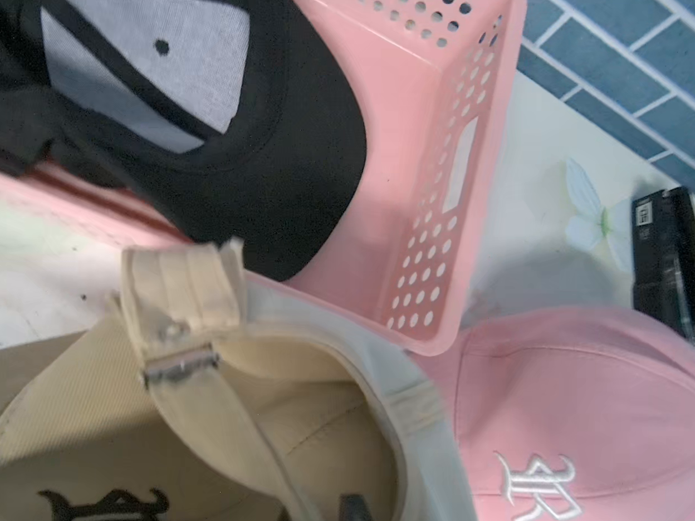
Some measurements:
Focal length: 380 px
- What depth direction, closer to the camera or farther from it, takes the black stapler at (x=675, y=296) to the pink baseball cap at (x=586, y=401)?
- Closer
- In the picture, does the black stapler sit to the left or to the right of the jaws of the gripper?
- Right
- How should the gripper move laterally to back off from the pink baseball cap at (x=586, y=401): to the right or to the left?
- Left
